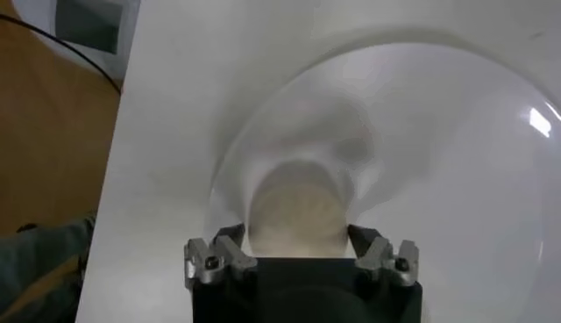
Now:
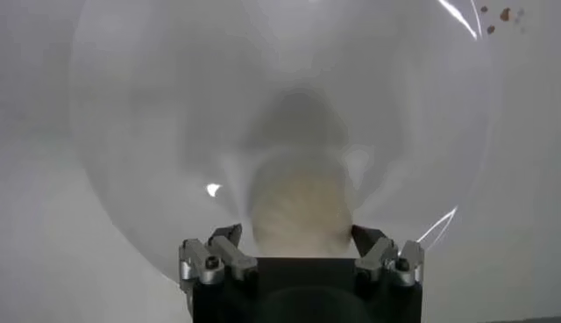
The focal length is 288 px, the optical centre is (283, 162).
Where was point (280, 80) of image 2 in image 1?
[388, 209]
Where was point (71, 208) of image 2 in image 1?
[173, 270]
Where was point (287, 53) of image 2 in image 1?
[402, 188]
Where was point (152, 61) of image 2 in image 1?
[283, 167]
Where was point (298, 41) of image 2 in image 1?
[415, 180]
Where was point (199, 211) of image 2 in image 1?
hidden
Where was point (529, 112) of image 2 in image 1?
out of view
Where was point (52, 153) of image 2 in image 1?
[173, 219]
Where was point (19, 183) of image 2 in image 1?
[139, 238]
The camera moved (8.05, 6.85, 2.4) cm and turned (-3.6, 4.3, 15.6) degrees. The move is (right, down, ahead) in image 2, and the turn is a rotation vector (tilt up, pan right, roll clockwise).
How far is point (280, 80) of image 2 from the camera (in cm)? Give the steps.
Same point in image 1: (388, 209)
Lens distortion: small
Corrected for the turn = (388, 209) rotated by (3.6, -4.3, -15.6) degrees = (370, 164)
Disparity in x = 370 - 280 = 90 px
Pixels from centre = 370 - 283 = 87 px
Depth = (focal length · move right - pixels from centre · move ahead) / disparity = (288 · 8.05 - 87 · 2.4) / 90 = (2318.4 - 208.8) / 90 = 2109.6 / 90 = 23.4 cm
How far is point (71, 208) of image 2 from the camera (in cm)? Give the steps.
Same point in image 1: (173, 270)
Lens distortion: small
Corrected for the turn = (173, 270) rotated by (3.6, -4.3, -15.6) degrees = (182, 281)
Disparity in x = 182 - 71 = 111 px
Pixels from centre = 182 - 283 = -101 px
Depth = (focal length · move right - pixels from centre · move ahead) / disparity = (288 · 8.05 - (-101) · 2.4) / 111 = (2318.4 - (-242.4)) / 111 = 2560.8 / 111 = 23.1 cm
